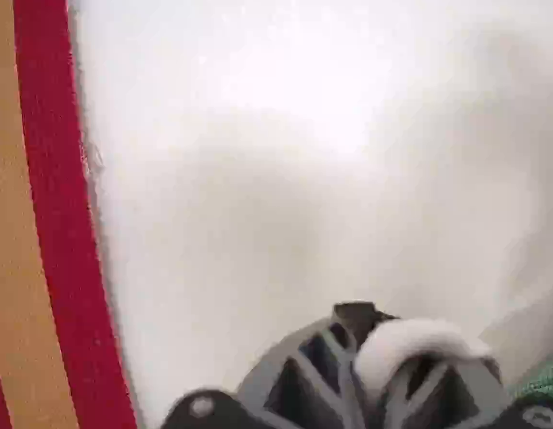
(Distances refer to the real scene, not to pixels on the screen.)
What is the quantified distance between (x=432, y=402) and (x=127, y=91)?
16.91 inches

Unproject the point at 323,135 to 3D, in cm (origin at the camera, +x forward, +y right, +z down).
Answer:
(54.5, 5.1, -9.2)

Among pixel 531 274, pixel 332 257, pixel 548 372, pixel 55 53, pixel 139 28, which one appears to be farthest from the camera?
pixel 531 274

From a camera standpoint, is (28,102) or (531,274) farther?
(531,274)

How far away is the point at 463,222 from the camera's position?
63.9 cm

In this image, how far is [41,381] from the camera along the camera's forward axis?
1.259 feet

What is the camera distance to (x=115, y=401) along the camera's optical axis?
0.404 m

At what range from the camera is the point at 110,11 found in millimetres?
449

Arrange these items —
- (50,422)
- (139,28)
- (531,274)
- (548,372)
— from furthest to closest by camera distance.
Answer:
(531,274) > (548,372) > (139,28) > (50,422)

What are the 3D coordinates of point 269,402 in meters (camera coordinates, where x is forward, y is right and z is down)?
(0.086, -0.002, 0.034)

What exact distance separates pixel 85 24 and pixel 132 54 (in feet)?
0.161

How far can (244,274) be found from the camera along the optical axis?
0.483 meters

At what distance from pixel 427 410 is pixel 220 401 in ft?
0.123

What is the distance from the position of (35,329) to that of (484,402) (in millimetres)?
390

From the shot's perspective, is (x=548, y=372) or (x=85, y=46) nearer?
(x=85, y=46)

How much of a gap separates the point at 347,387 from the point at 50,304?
0.363 m

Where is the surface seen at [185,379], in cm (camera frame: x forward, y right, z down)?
(44.5, -8.5, 15.1)

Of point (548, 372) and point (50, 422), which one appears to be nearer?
point (50, 422)

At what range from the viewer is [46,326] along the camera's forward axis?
1.282 ft

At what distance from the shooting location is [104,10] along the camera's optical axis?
44.6cm

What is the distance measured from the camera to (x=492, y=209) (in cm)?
67.2

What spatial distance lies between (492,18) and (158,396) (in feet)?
2.479

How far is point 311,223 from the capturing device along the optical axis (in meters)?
0.525
